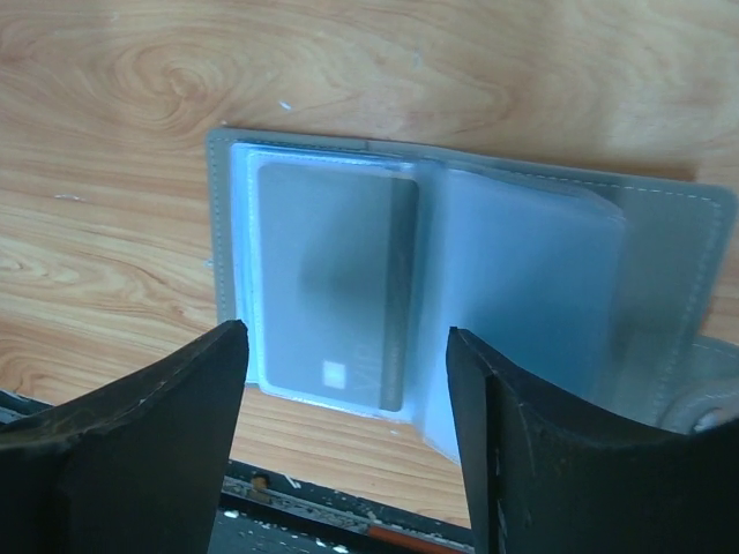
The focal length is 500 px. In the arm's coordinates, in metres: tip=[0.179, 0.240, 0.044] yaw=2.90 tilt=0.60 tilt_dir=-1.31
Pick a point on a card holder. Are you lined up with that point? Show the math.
Card holder: at (392, 241)
Where the gripper would land if it went straight down: (365, 308)
Error right in the image ≈ 0.010 m
Error up in the image ≈ 0.024 m
Image right, in the arm's axes = (cos(yaw), sin(yaw)) = (cos(2.90), sin(2.90)) = (-0.971, 0.239)
Image up, in the arm's axes = (-sin(yaw), cos(yaw)) = (-0.239, -0.971)
Move = error right · image right + error up · image up = 0.010 · (-0.971, 0.239) + 0.024 · (-0.239, -0.971) = (-0.015, -0.021) m
Target = tip + move = (0.179, 0.240) + (-0.015, -0.021) = (0.164, 0.219) m
Distance to move = √((-0.015)² + (-0.021)²) = 0.026 m
Lined up (within 0.02 m)? 0.026 ≥ 0.02, so no
